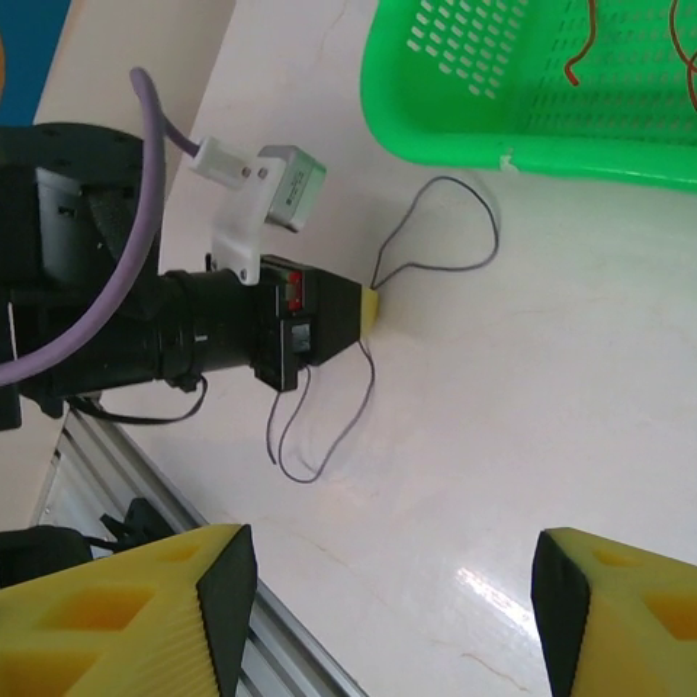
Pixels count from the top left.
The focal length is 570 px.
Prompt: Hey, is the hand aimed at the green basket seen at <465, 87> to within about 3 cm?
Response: No.

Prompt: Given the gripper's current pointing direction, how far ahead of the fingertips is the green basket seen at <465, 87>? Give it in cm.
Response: Approximately 29.1 cm.

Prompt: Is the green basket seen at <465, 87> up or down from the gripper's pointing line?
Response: Up.

